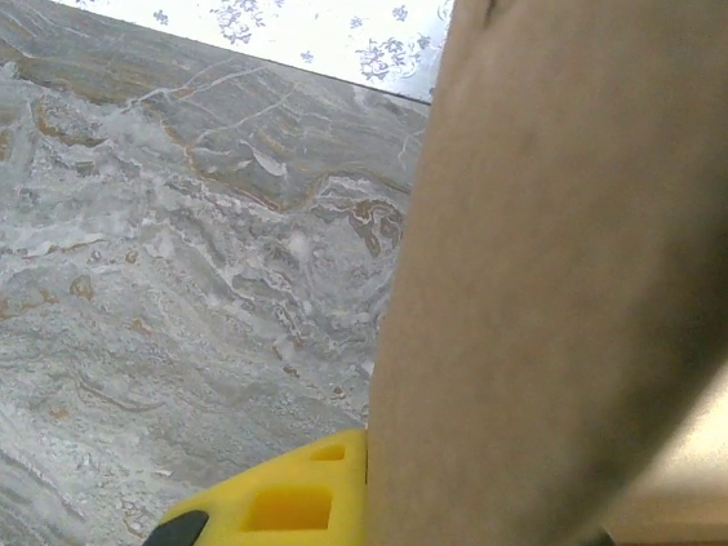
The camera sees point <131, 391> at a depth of 298 mm.
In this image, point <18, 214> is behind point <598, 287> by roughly 271 mm.
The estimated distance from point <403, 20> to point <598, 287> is 390 mm.
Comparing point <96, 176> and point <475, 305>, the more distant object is point <96, 176>.
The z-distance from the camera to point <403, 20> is 382 mm.
